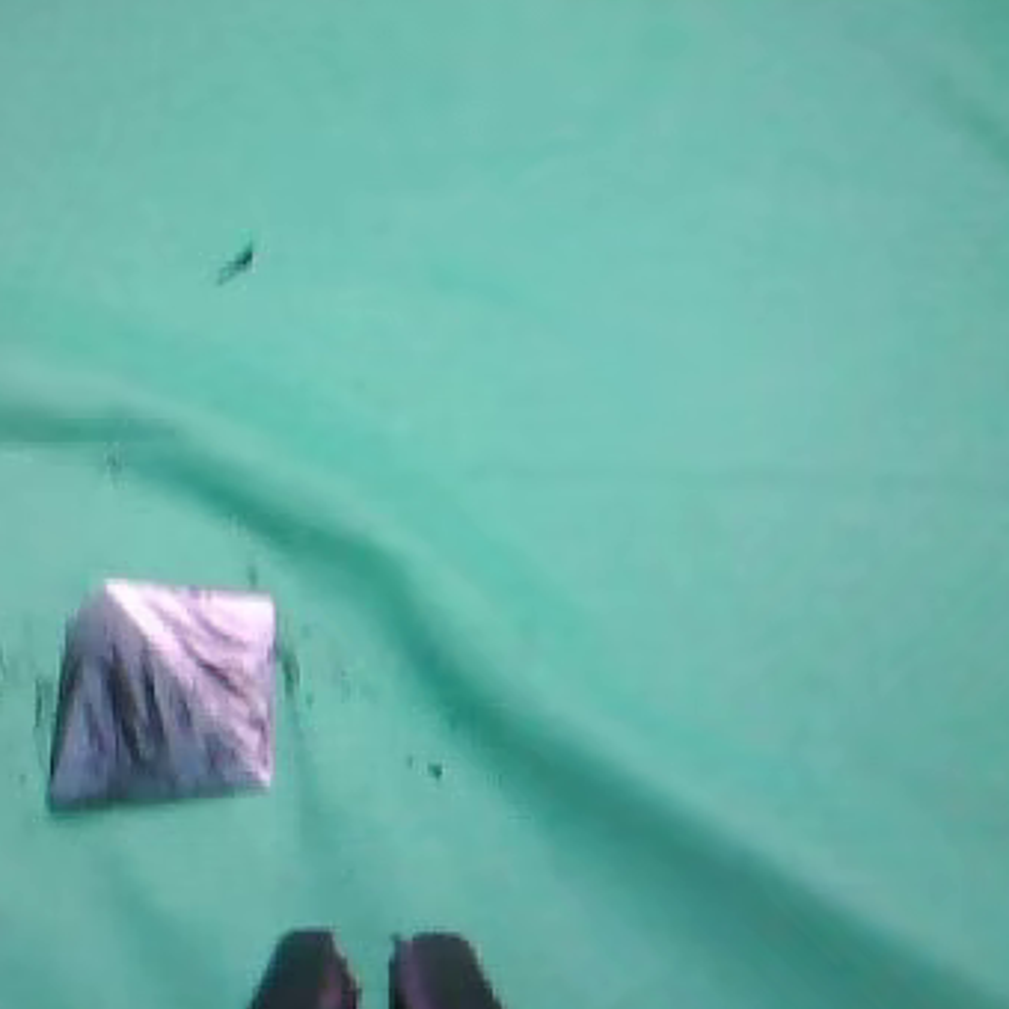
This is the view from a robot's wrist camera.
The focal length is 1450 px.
**Question:** is the pyramid thinner than 8.4 centimeters across
**Answer:** Yes

